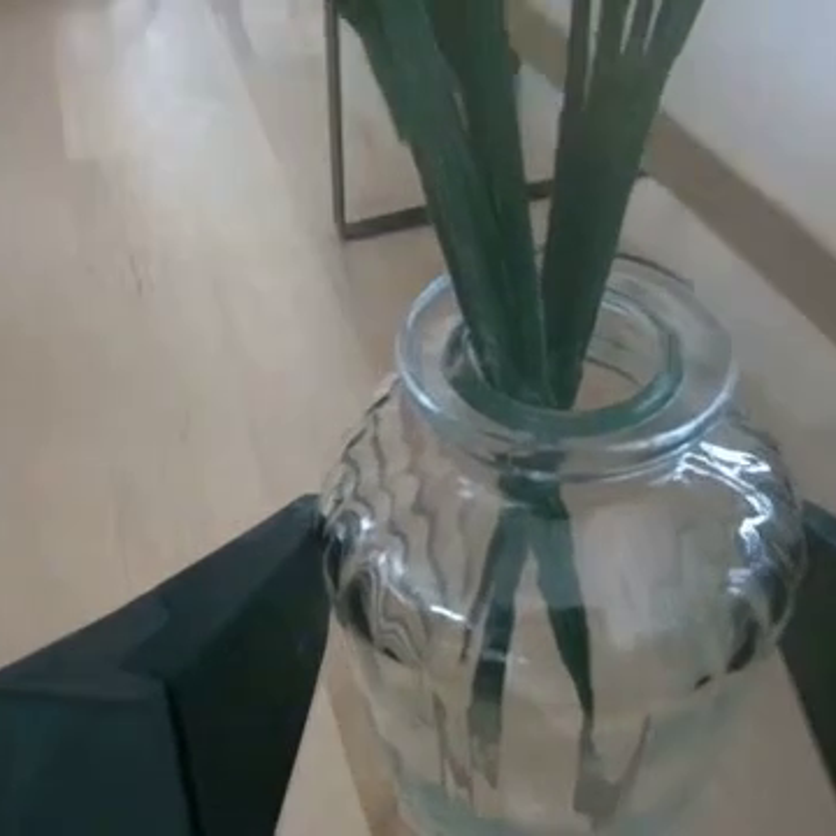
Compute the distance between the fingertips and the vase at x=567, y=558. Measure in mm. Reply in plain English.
About 25 mm straight-line.
